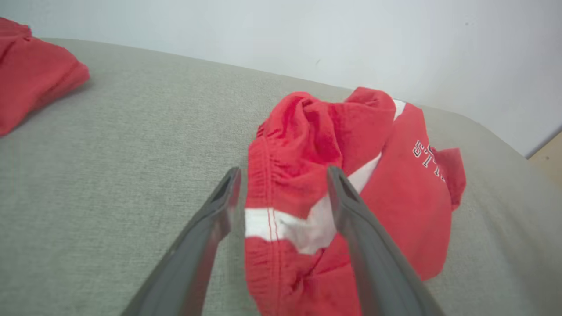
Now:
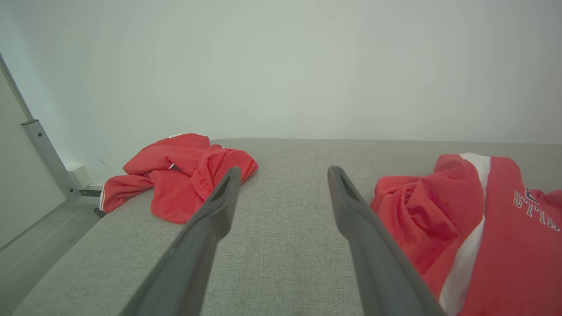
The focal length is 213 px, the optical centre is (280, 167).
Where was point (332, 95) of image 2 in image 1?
[242, 10]
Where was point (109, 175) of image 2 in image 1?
out of view
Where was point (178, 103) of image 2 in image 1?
out of view
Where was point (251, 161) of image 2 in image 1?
[73, 65]
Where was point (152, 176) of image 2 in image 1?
out of view
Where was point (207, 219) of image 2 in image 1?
on the gripper
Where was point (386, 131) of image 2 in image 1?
[300, 72]
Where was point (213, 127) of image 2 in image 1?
[65, 25]
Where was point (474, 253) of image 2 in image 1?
hidden
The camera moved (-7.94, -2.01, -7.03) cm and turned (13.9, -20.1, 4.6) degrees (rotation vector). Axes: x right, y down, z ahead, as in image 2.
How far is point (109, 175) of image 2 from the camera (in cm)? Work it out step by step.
Match in image 1: out of view, so can't triangulate
Depth ≈ 81.7 cm
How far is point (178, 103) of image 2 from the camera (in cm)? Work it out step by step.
Match in image 1: out of view, so can't triangulate
Depth ≈ 65.9 cm
